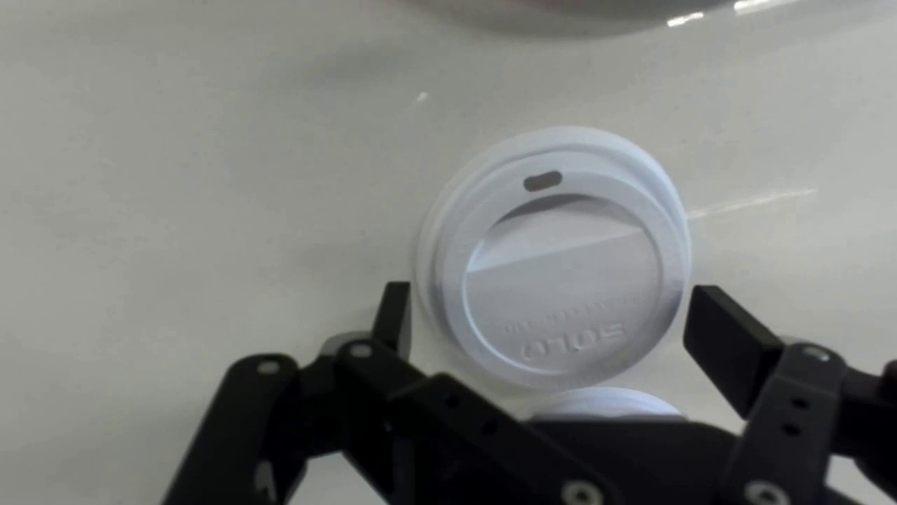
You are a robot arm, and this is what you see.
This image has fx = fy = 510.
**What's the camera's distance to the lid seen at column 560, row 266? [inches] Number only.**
6.5

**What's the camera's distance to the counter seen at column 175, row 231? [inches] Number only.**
6.8

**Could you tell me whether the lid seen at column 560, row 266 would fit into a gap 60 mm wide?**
no

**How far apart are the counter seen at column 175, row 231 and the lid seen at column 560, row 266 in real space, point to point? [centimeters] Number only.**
12.9

